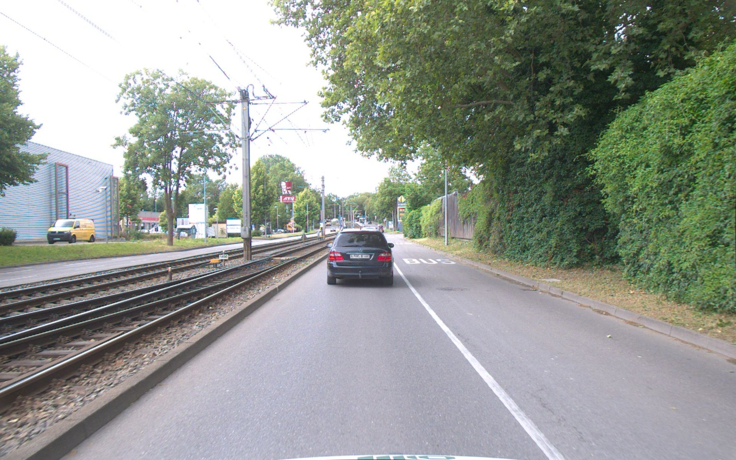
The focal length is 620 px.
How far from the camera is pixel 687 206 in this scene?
10452mm

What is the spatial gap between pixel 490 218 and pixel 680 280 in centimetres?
1817

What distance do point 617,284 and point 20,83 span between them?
121 feet

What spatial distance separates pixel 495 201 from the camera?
28.8m

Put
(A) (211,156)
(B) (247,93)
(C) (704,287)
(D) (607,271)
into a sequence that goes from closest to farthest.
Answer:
1. (C) (704,287)
2. (D) (607,271)
3. (B) (247,93)
4. (A) (211,156)

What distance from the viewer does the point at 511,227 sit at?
77.3ft

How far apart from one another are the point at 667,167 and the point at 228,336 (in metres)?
8.28

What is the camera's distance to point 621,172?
42.5 feet

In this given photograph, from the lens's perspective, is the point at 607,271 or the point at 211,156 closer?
the point at 607,271

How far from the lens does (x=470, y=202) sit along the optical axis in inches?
1470

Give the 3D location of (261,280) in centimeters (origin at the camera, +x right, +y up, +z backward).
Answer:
(-319, -146, -1755)

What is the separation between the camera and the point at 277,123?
29.7 meters

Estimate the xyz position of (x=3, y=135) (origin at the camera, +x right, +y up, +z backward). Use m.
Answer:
(-20.76, 4.85, -34.66)

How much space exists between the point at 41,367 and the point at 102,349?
719mm

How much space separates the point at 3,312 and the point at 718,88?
1278 cm

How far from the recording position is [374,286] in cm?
1626

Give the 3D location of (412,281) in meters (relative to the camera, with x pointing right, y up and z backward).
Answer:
(1.11, -1.53, -17.99)

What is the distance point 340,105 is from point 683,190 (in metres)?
14.3

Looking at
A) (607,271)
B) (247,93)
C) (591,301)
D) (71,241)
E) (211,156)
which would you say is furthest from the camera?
(211,156)

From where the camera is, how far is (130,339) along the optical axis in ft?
25.5

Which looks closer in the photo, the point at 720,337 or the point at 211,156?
the point at 720,337

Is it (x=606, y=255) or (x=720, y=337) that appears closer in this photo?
(x=720, y=337)

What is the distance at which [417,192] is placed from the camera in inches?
2778
